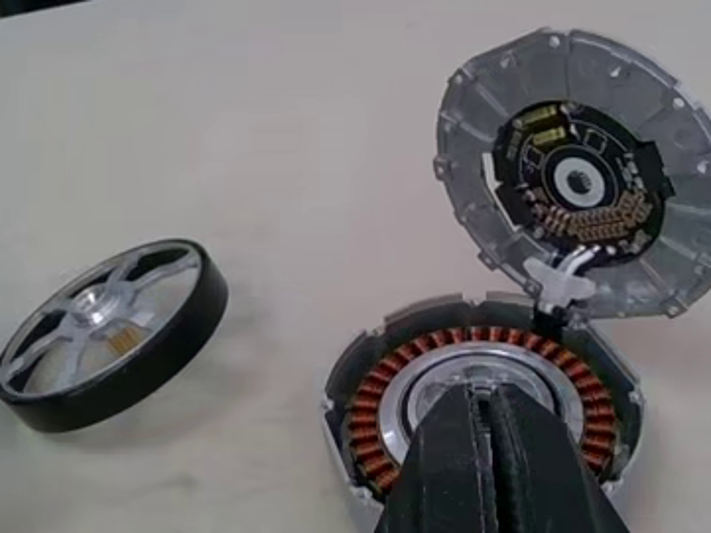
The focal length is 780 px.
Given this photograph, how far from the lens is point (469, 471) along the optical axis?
0.078 m

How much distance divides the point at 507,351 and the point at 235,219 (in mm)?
171

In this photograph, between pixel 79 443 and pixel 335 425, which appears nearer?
pixel 335 425

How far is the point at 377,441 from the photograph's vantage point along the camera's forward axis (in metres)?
0.223

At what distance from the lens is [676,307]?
0.214 m

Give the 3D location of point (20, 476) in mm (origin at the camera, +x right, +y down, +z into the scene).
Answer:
(-108, 68, 254)

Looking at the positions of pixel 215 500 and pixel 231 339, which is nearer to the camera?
pixel 215 500

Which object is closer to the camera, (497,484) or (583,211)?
(497,484)

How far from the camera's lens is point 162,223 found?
37.2cm

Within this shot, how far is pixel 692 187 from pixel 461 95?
71 mm

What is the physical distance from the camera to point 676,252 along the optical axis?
0.209m

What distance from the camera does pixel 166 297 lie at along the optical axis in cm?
28.2

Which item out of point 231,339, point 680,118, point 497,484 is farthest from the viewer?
point 231,339

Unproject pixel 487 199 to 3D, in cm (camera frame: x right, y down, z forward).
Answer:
(4.2, -2.1, 24.3)

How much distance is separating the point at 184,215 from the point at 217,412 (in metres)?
0.135

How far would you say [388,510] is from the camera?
0.075m

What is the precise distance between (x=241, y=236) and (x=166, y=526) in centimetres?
15.3

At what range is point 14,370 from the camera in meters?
0.267

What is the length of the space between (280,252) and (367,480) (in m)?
0.151

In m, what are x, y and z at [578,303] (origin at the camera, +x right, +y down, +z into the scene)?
(0.070, 0.012, 0.240)

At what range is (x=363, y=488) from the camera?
0.663ft

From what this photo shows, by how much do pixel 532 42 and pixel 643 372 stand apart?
0.405ft

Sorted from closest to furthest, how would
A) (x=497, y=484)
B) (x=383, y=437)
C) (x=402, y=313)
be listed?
1. (x=497, y=484)
2. (x=383, y=437)
3. (x=402, y=313)
